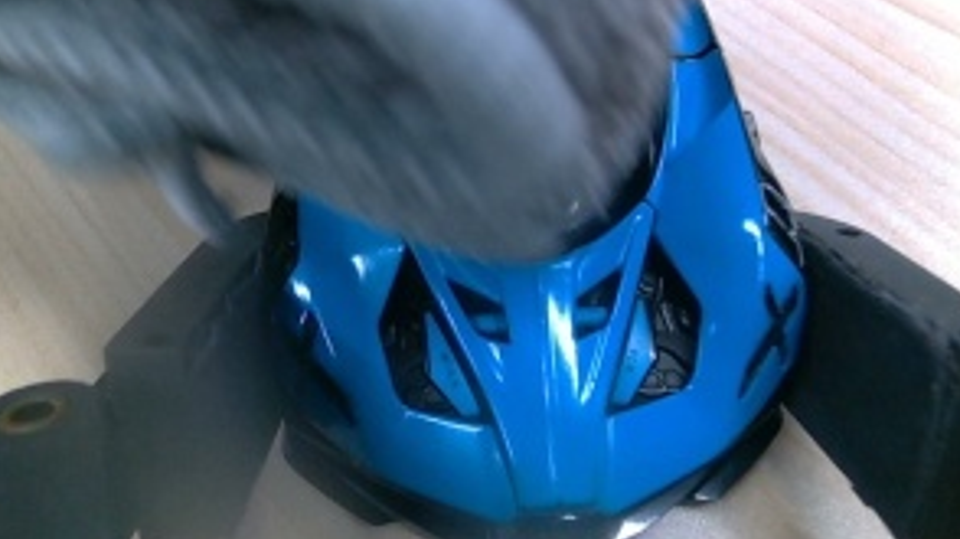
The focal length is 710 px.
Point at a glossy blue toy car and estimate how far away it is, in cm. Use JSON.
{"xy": [530, 403], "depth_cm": 7.1}
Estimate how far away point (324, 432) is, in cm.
7.2
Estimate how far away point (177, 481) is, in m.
0.066
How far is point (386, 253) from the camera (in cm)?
7.6
